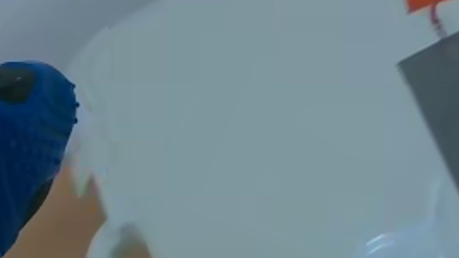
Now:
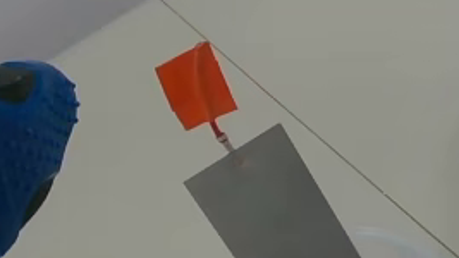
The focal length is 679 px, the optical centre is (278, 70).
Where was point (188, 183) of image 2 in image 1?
[402, 64]
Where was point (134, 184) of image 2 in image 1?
[295, 86]
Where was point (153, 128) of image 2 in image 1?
[312, 37]
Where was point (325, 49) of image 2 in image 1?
out of view
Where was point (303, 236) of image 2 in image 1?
out of view
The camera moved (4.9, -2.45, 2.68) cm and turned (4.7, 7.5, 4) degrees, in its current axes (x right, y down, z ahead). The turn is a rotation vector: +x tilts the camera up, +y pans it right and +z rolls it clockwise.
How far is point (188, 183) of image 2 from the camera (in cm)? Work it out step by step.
In image 1: (402, 64)
Lens distortion: small
With the camera's turn undone = (402, 64) rotated by (-4.7, -7.5, -4) degrees = (313, 114)
Disparity in x = 313 - 188 = 125 px
Pixels from centre = 313 - 278 = 35 px
Depth = (focal length × move right - pixels from centre × move ahead) / disparity = (679 × 4.9 - 35 × 2.68) / 125 = (3327.1 - 93.8) / 125 = 3233.3 / 125 = 25.9 cm
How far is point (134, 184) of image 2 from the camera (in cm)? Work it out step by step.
In image 1: (295, 86)
Lens distortion: small
With the camera's turn undone = (295, 86) rotated by (-4.7, -7.5, -4) degrees = (209, 144)
Disparity in x = 209 - 134 = 75 px
Pixels from centre = 209 - 278 = -69 px
Depth = (focal length × move right - pixels from centre × move ahead) / disparity = (679 × 4.9 - (-69) × 2.68) / 75 = (3327.1 - (-184.92)) / 75 = 3512.02 / 75 = 46.8 cm
